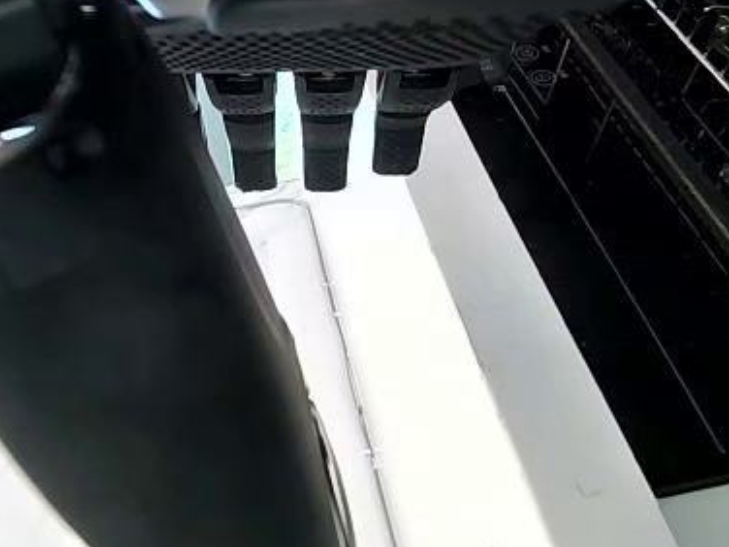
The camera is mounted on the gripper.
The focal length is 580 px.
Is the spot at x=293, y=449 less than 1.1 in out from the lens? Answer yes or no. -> No
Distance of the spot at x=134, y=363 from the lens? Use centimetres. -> 5.2 cm
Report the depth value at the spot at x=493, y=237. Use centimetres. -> 26.6 cm
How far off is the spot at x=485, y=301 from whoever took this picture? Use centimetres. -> 25.0 cm
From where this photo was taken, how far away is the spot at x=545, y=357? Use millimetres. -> 237 mm
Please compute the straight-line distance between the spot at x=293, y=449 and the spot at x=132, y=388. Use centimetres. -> 2.1 cm
